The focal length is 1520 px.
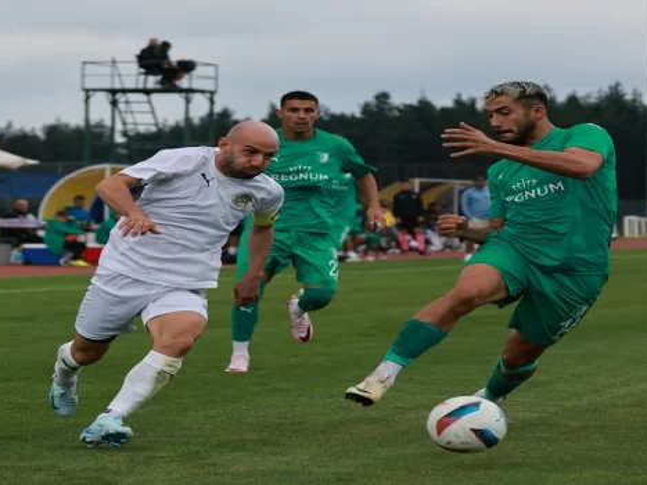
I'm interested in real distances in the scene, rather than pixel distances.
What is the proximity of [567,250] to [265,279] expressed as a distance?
4535 mm

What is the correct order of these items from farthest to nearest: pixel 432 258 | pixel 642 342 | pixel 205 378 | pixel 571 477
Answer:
pixel 432 258
pixel 642 342
pixel 205 378
pixel 571 477

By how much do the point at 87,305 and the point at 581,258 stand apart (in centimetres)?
259

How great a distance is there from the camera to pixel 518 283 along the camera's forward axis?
7.88 m

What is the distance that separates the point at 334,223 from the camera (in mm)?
12683

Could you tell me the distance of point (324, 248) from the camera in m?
12.5

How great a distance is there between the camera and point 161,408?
920 cm

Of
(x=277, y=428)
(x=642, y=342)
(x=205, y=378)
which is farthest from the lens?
(x=642, y=342)

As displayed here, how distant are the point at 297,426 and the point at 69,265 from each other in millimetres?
23223

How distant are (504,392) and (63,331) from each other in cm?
757

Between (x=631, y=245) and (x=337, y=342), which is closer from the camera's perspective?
(x=337, y=342)

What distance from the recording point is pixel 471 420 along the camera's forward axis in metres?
7.21

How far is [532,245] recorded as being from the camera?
26.1ft

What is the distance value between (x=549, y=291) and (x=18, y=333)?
8255 millimetres

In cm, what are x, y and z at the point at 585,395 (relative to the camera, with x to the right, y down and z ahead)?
(170, 100, 993)

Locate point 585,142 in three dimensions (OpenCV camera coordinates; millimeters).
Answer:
(1336, -513, 7793)

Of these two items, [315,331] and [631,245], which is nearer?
[315,331]

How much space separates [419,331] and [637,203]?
64.5 metres

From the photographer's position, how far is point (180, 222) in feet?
25.9

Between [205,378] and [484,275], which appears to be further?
[205,378]

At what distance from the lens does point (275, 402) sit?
31.4ft

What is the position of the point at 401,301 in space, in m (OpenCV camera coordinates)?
(1.03, 0.78, 20.22)

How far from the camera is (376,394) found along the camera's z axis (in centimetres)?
738
